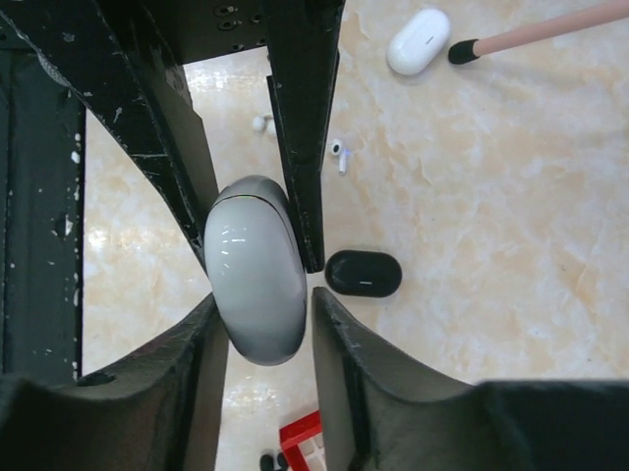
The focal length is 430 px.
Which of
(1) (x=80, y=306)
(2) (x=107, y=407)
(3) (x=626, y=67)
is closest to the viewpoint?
(2) (x=107, y=407)

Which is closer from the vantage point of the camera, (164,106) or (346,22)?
(164,106)

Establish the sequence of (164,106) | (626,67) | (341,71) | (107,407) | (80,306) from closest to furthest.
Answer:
(107,407)
(164,106)
(80,306)
(341,71)
(626,67)

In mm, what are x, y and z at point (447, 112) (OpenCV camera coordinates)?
(124, -115, 408)

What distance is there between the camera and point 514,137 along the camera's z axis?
413 mm

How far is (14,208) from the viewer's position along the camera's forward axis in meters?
0.354

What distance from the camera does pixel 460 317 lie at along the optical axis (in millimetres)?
396

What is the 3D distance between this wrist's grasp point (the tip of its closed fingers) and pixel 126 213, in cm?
27.2

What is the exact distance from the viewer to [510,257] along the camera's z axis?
40.5 centimetres

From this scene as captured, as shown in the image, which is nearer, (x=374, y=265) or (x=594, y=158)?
(x=374, y=265)

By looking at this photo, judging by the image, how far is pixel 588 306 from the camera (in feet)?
1.347

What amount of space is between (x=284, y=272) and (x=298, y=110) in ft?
0.132

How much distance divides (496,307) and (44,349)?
406mm

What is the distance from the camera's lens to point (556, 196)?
0.414m

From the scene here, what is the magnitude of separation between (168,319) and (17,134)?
0.214 metres

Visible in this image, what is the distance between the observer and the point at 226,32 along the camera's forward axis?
0.130m

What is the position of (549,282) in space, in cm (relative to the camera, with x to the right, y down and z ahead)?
(21.7, 4.3, 40.8)

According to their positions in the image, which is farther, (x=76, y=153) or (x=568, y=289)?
(x=568, y=289)

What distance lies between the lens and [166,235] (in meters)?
0.371

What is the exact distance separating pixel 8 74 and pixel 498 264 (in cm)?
47.8

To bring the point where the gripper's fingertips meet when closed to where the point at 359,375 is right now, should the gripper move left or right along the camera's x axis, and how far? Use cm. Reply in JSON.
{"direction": "right", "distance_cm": 2.3}

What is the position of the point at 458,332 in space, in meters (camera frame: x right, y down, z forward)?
(0.130, 0.088, 0.395)

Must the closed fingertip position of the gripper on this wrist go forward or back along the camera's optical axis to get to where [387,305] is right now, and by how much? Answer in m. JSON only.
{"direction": "forward", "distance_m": 0.241}

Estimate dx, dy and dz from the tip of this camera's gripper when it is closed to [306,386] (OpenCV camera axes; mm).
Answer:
(7, 112, 228)

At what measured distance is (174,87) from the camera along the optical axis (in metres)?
0.117

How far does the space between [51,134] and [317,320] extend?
352mm

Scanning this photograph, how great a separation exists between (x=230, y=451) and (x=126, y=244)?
205 millimetres
